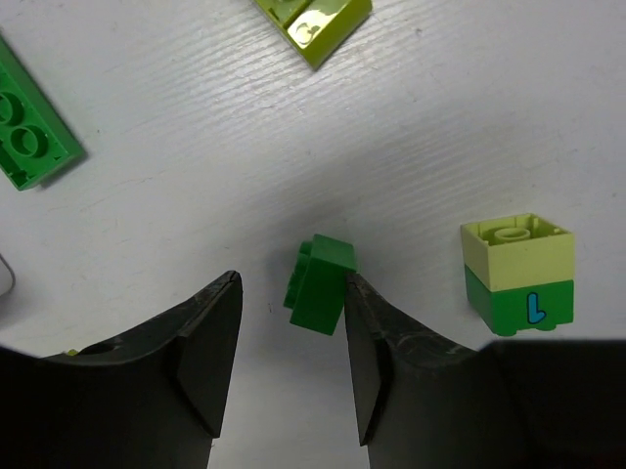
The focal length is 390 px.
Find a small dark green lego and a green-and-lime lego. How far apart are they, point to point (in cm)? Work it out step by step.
Small dark green lego: at (316, 290), depth ≈ 15.3 cm
Green-and-lime lego: at (518, 256), depth ≈ 14.5 cm
Gap across the image ≈ 7.8 cm
Depth gap = 15.3 - 14.5 = 0.8 cm
Distance = √(gap across the image² + depth gap²) = √(7.8² + 0.8²) = 7.8 cm
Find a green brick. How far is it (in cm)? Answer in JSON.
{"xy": [507, 310], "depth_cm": 15.1}
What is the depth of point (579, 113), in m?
0.157
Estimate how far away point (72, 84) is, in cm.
16.6
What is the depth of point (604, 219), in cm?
16.9
